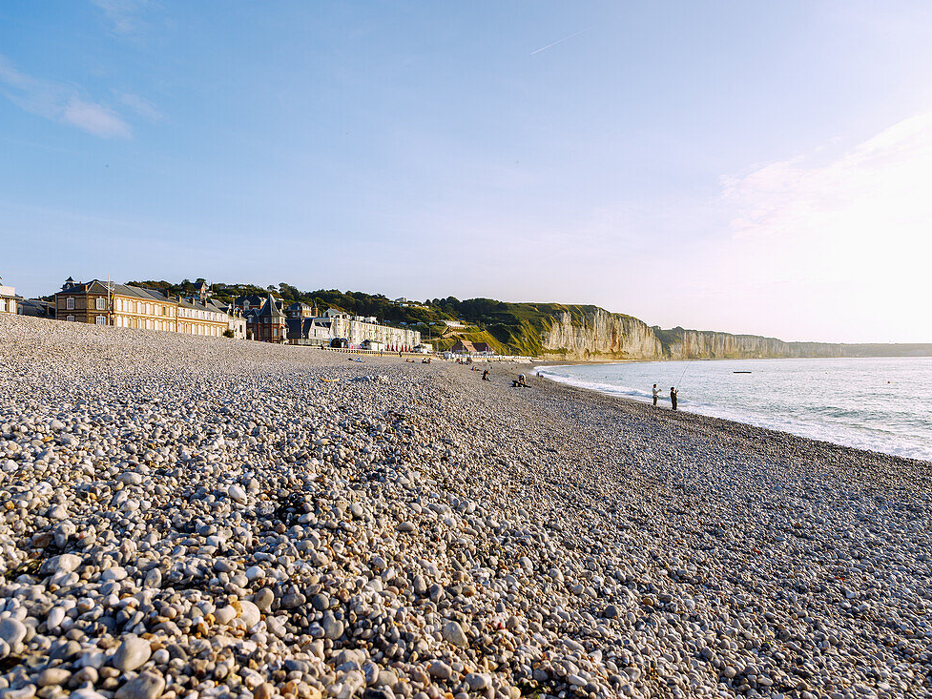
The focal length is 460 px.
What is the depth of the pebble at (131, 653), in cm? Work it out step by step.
Opposite edges: (114, 653), (151, 653)
Real size ≈ 23.5 cm
Size in pixels = 151 - 114 = 37 px
Distance from the camera = focal length · real size / size in pixels = 460 · 23.5 / 37 = 292.2 cm
